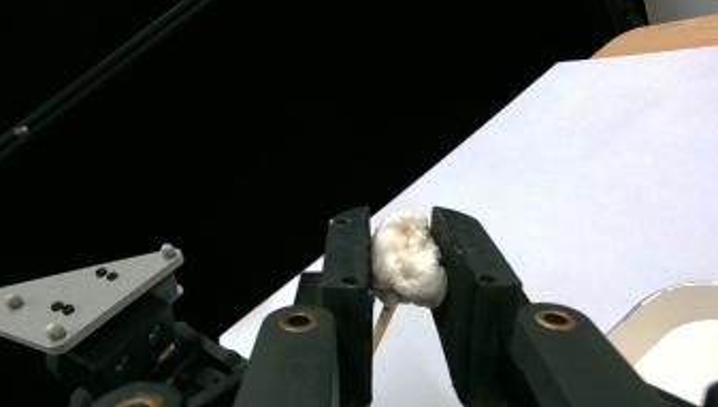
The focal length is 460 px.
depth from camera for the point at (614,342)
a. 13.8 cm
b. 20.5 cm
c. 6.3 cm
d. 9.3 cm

b.

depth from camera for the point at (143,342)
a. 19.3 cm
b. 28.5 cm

a.

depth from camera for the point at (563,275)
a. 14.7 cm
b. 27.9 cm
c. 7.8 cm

b.

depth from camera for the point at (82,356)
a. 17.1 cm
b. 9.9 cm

a.

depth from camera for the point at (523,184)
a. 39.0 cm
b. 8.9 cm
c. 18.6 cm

a.

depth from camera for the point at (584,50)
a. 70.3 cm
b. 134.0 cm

b.

